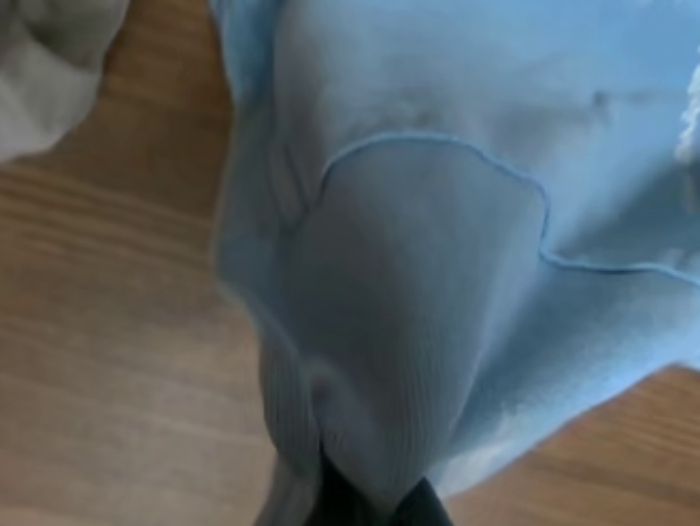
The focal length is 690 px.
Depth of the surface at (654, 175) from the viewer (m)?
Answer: Around 0.281 m.
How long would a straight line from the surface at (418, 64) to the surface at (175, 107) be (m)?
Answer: Around 0.094 m.
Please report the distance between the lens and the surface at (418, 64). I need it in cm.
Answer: Around 25.7 cm.
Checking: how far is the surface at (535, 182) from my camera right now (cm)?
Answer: Around 27.1 cm.
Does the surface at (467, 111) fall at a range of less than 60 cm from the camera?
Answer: Yes.
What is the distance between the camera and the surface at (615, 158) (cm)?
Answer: Around 27.6 cm.
